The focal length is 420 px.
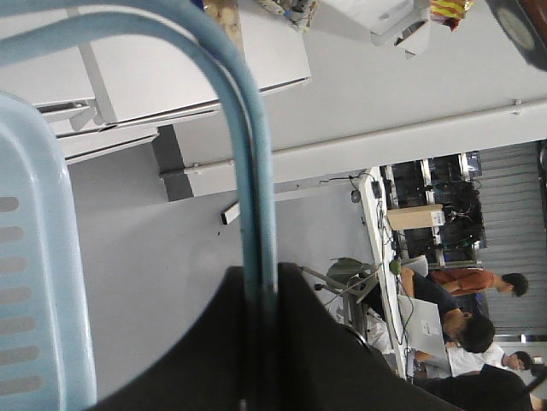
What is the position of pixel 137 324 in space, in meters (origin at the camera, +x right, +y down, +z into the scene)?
(-0.420, 0.454, 1.400)

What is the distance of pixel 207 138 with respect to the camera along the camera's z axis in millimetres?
1490

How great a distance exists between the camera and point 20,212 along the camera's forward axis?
218 mm

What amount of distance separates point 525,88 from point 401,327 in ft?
4.849

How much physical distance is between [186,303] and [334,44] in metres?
1.101

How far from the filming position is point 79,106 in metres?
0.399

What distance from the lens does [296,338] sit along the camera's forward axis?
81mm

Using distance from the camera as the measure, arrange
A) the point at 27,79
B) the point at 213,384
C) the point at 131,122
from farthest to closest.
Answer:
the point at 131,122
the point at 27,79
the point at 213,384

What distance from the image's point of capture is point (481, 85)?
3.894ft

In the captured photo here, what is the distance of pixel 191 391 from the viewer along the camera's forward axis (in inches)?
2.44

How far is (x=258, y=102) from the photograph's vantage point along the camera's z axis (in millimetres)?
93

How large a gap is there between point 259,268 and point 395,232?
236.1cm

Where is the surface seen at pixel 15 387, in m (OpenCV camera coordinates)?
(-0.135, 0.108, 0.229)

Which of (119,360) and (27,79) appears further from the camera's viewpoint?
(119,360)

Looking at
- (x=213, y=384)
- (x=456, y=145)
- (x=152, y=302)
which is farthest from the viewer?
(x=152, y=302)

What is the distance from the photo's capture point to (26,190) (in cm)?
21.9

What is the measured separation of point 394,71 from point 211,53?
1.251 metres

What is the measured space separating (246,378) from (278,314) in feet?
0.074

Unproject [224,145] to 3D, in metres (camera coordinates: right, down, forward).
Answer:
(-0.141, -0.145, 1.482)

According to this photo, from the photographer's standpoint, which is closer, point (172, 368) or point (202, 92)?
point (172, 368)

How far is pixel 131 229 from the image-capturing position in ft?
4.668

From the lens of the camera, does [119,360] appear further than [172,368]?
Yes

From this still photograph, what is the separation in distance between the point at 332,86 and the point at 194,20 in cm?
126.6
